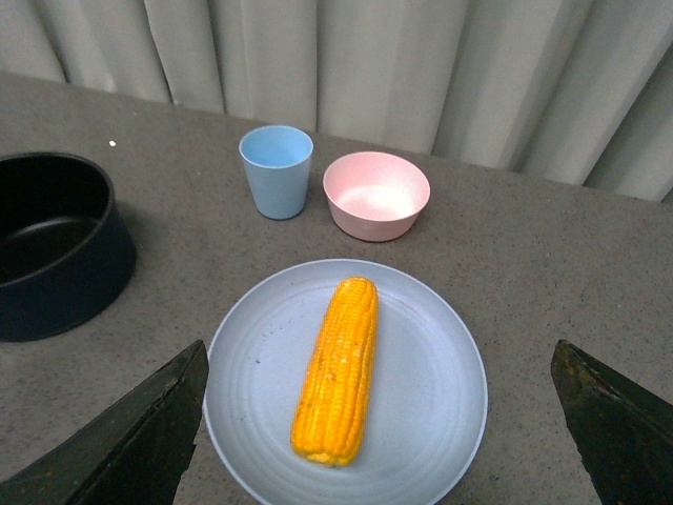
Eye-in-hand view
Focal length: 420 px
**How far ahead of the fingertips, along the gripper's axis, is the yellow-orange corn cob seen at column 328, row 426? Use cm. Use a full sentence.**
The forward offset of the yellow-orange corn cob seen at column 328, row 426 from the gripper's fingertips along the gripper's pointing direction is 11 centimeters.

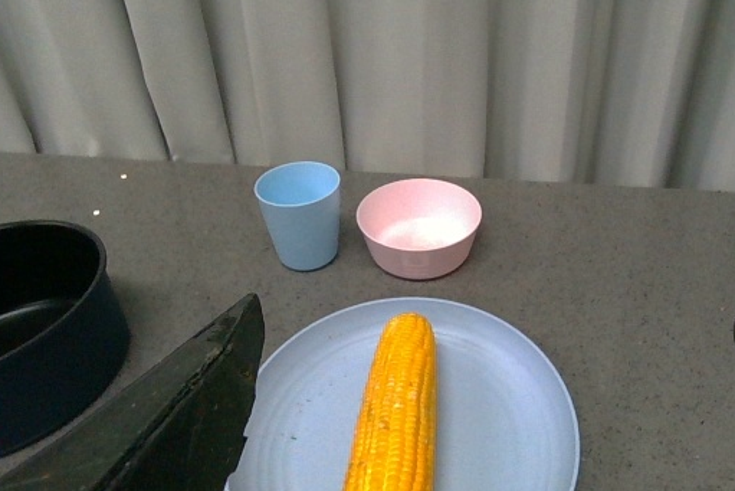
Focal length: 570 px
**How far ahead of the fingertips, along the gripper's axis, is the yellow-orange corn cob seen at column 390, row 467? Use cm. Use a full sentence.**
The forward offset of the yellow-orange corn cob seen at column 390, row 467 from the gripper's fingertips along the gripper's pointing direction is 12 centimeters.

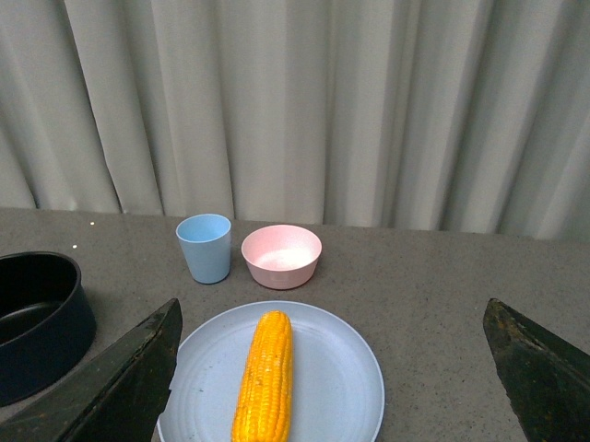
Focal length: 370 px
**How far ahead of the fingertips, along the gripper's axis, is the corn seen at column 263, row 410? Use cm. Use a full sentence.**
The forward offset of the corn seen at column 263, row 410 from the gripper's fingertips along the gripper's pointing direction is 12 centimeters.

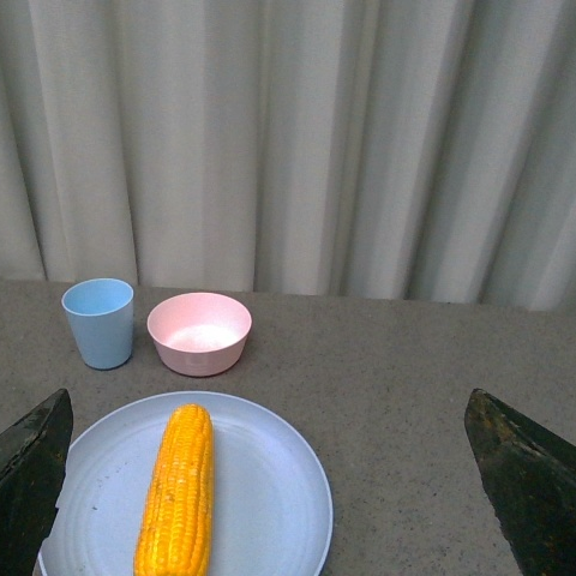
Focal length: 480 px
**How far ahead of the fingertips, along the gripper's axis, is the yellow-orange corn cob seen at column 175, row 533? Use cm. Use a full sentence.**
The forward offset of the yellow-orange corn cob seen at column 175, row 533 from the gripper's fingertips along the gripper's pointing direction is 12 centimeters.

